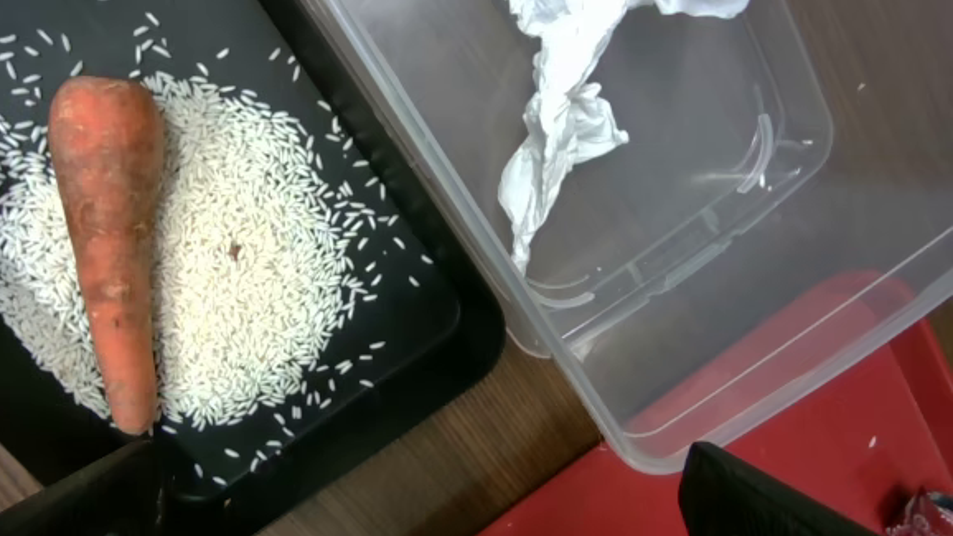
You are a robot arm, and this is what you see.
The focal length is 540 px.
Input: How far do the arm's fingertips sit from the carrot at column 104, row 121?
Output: Around 16.8 cm.
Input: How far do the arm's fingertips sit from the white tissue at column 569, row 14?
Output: Around 18.3 cm.
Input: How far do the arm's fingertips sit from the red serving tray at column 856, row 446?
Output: Around 33.6 cm.
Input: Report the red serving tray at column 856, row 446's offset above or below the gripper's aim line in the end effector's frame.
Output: Down 15.0 cm.
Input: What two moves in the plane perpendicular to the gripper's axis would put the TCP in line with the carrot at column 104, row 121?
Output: Left 11.1 cm and up 4.1 cm.
